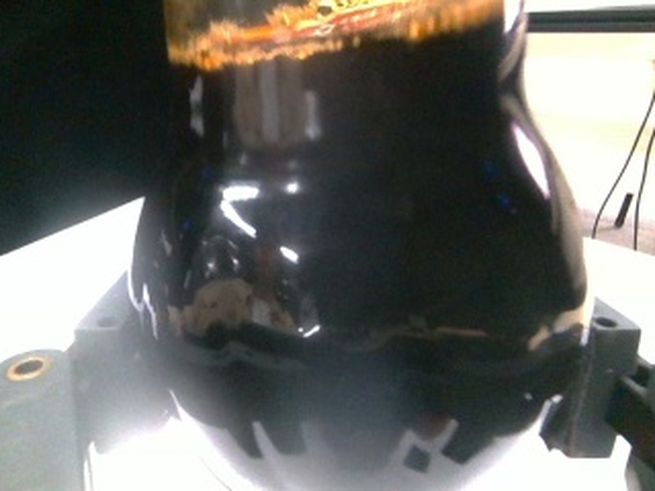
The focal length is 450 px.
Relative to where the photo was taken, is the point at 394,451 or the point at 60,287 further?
the point at 60,287

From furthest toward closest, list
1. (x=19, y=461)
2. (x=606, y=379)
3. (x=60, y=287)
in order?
(x=60, y=287), (x=606, y=379), (x=19, y=461)

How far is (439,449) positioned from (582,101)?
1.407 metres

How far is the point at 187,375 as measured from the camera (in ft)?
0.204

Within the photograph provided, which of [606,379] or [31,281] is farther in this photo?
[31,281]

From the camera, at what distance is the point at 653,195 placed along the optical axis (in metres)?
1.276

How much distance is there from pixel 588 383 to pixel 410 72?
6.2 cm

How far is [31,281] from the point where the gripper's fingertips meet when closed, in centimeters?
34.1

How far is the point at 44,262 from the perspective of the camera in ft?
1.224

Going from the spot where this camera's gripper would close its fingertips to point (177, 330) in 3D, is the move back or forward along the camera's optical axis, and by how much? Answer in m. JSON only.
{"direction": "back", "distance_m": 0.052}

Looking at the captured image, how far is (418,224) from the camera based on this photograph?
53mm

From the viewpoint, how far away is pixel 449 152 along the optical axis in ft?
0.174

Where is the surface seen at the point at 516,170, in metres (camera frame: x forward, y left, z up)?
(0.056, -0.023, 0.009)

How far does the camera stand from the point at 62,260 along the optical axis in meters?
0.373

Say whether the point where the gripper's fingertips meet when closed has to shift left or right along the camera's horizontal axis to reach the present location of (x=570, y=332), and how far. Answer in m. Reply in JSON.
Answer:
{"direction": "right", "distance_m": 0.034}

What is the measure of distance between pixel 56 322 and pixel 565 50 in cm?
133.6

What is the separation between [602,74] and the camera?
3.881 ft

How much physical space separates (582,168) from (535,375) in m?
1.439

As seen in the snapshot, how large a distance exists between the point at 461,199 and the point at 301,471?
4.4 cm

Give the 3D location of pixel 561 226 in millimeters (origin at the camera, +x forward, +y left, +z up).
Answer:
(60, -30, 3)

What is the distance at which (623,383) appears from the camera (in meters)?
0.076

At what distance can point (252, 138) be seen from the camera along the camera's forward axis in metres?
0.052

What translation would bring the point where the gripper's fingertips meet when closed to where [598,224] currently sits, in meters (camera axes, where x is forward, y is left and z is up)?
(1.251, -0.791, 0.070)

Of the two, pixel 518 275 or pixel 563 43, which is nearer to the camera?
pixel 518 275

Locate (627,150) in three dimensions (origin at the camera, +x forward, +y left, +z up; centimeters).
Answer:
(122.2, -78.0, 24.9)

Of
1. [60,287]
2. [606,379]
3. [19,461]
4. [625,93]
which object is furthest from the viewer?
[625,93]
